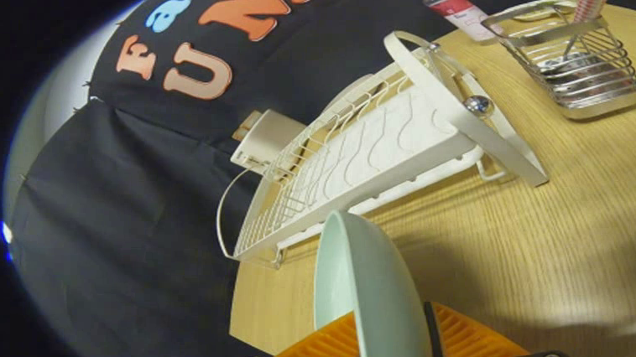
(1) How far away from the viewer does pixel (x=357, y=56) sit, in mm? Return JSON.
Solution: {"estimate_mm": 698}
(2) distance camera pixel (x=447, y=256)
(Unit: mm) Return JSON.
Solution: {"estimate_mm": 195}
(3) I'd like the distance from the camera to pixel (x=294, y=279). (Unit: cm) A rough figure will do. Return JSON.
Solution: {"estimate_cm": 41}
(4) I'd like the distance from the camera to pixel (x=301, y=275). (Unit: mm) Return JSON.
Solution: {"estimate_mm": 394}
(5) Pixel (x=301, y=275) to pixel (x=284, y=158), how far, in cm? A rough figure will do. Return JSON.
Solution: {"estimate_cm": 26}
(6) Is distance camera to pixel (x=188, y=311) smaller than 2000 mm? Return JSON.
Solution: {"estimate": true}
